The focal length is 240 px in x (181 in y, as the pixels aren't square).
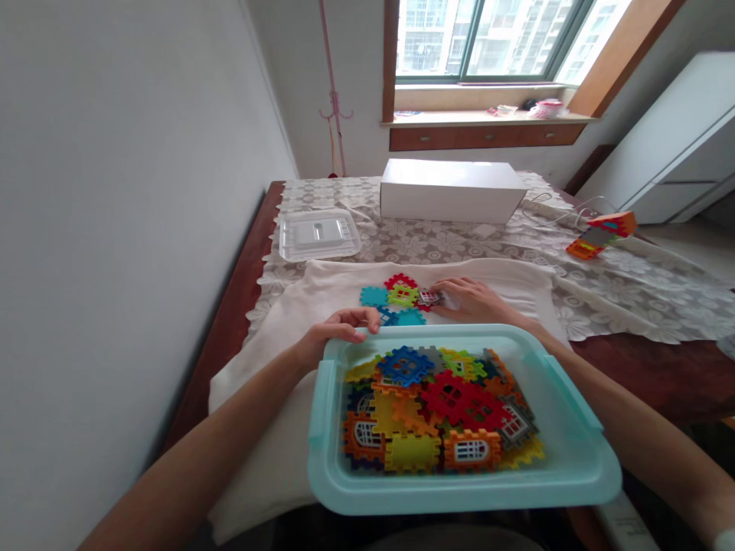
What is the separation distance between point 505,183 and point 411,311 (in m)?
0.480

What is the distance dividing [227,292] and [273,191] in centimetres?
52.7

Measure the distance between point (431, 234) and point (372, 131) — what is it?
1.402 meters

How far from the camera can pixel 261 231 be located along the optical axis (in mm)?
644

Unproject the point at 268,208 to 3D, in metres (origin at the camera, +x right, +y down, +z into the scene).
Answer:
(-0.292, -0.266, 0.729)

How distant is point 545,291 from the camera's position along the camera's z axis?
1.500 feet

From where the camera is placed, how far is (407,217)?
0.667 meters

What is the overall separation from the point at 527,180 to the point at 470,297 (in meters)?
0.841

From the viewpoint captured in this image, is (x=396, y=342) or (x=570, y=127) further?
(x=570, y=127)

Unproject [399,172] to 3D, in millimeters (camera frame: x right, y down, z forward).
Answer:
(83, -357, 619)

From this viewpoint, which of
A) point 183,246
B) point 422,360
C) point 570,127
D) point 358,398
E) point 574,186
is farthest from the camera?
point 574,186

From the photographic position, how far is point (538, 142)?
1838mm

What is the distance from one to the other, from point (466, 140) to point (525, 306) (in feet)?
6.519

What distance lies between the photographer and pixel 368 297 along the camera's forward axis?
454mm

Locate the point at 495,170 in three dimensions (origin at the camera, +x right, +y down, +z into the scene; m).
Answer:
(0.340, -0.369, 0.620)

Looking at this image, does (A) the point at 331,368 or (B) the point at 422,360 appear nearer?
(A) the point at 331,368

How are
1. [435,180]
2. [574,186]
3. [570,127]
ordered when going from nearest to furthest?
[435,180]
[570,127]
[574,186]

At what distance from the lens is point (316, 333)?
0.281m

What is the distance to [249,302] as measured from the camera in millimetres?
472

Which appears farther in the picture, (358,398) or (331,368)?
(358,398)

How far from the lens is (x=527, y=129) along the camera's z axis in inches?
67.41

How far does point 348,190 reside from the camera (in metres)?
0.811

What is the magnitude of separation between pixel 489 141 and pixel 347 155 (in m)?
1.140
